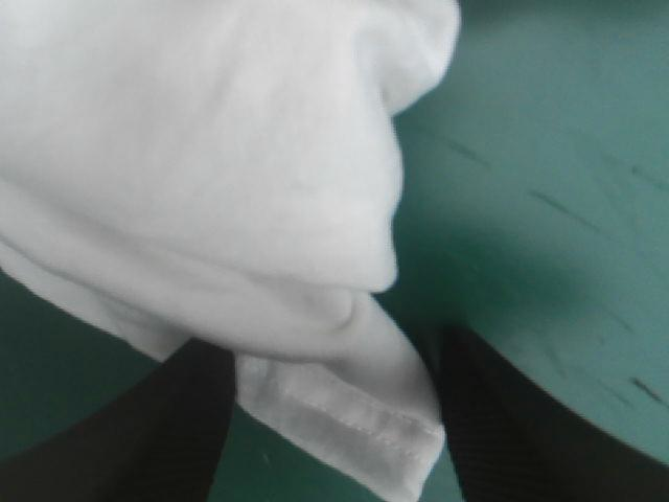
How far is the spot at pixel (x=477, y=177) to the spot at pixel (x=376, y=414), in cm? Taking depth into account, the spot at pixel (x=477, y=177) and the spot at pixel (x=376, y=414) are 5.9 cm apart.
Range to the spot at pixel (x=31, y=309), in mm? The distance from the camera to the spot at pixel (x=31, y=309) is 121 mm.
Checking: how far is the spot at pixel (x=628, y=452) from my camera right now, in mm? The spot at pixel (x=628, y=452) is at a depth of 72 mm.
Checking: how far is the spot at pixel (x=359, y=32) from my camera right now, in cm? The distance between the lens and the spot at pixel (x=359, y=32) is 9.1 cm.
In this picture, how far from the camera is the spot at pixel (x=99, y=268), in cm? The z-distance from the camera to the spot at pixel (x=99, y=268) is 10.4 cm.
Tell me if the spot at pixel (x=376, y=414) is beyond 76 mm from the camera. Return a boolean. true
